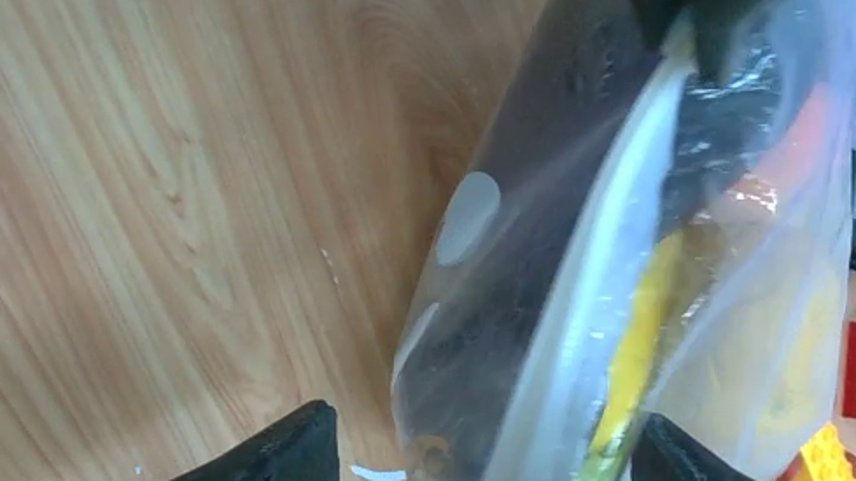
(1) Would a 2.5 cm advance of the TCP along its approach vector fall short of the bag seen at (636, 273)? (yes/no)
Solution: No.
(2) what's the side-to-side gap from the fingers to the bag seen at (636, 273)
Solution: Right 2.8 cm.
